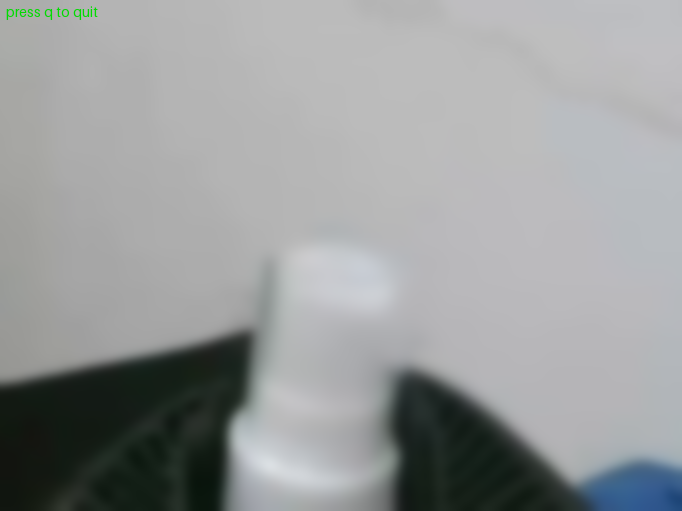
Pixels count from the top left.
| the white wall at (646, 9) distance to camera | 0.441 m |
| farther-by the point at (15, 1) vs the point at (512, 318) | 0.441 m |
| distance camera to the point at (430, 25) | 0.547 m |
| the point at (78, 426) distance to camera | 0.489 m |
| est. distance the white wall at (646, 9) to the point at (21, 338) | 0.829 m |
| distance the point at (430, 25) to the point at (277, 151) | 0.172 m |
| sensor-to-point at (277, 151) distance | 0.674 m |
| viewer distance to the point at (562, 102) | 0.483 m |
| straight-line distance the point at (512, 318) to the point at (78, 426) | 0.243 m |
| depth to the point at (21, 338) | 1.060 m |
